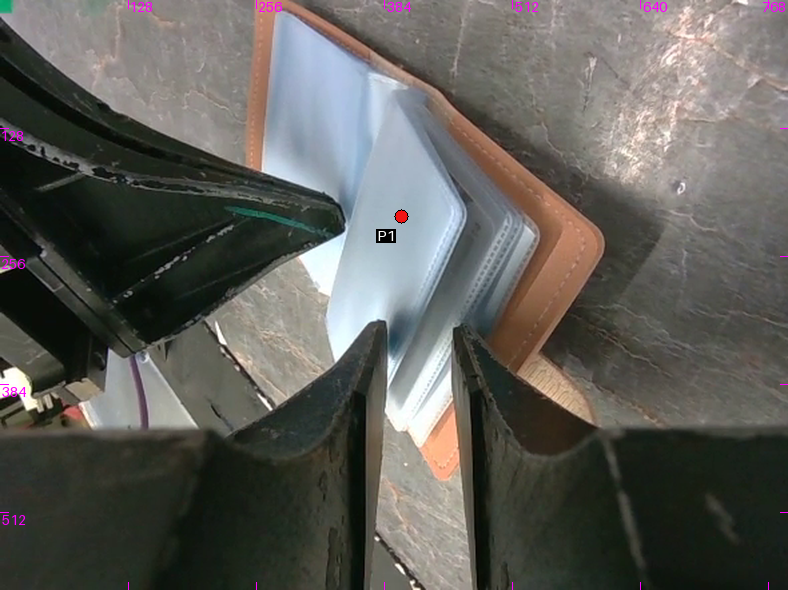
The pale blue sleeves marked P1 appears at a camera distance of 14.9 cm.
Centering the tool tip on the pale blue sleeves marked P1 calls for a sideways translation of 0.4 cm left.
